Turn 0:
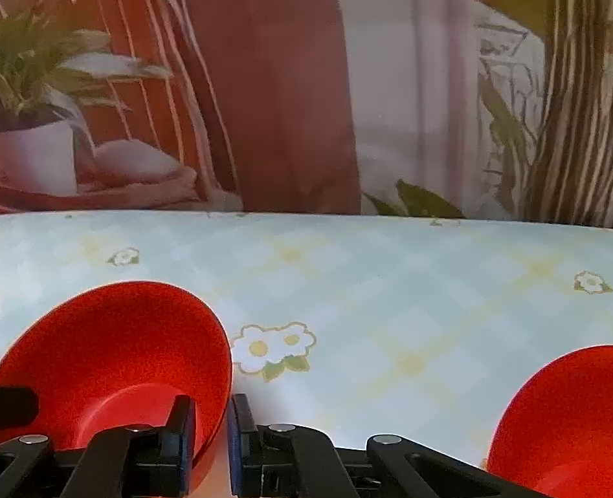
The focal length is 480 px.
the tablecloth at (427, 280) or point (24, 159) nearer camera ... The tablecloth at (427, 280).
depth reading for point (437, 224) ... 32.9 cm.
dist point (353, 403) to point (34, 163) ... 41.5 cm.
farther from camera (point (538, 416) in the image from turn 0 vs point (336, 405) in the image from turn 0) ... Point (336, 405) in the image from turn 0.
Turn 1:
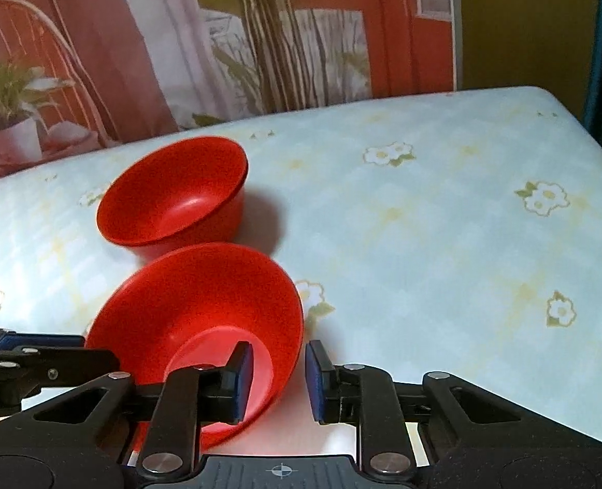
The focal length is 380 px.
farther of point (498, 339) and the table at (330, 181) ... The table at (330, 181).
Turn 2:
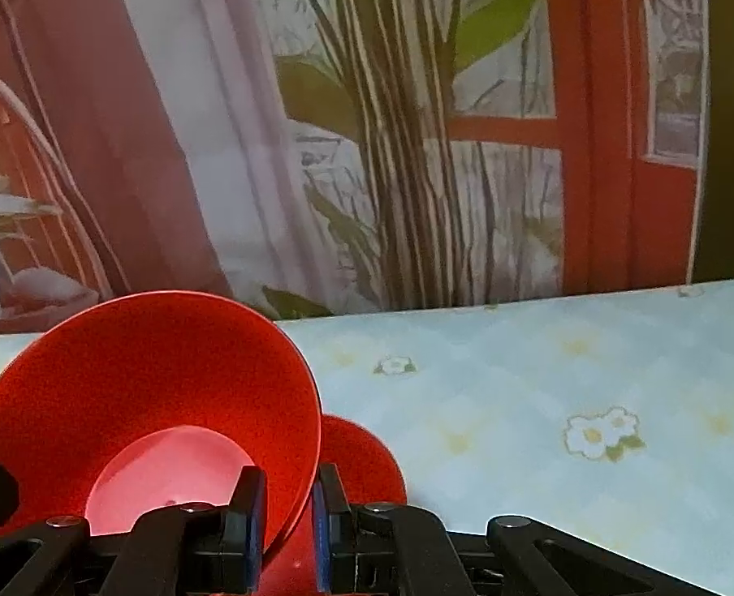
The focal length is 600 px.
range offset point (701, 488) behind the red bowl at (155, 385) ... 7.7 cm.
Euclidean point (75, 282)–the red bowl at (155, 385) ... 42.8 cm.
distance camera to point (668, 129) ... 37.3 cm.
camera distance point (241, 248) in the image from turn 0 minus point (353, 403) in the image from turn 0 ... 10.0 cm.
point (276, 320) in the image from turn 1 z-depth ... 17.2 cm.
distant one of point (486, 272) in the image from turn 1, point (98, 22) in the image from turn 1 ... Point (98, 22) in the image from turn 1.
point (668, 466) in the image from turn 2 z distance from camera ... 28.6 cm.
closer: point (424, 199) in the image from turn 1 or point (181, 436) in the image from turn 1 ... Point (181, 436) in the image from turn 1.
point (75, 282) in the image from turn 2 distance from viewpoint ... 55.9 cm.
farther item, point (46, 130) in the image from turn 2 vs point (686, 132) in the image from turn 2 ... Point (46, 130) in the image from turn 2.
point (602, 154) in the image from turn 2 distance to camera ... 39.4 cm.
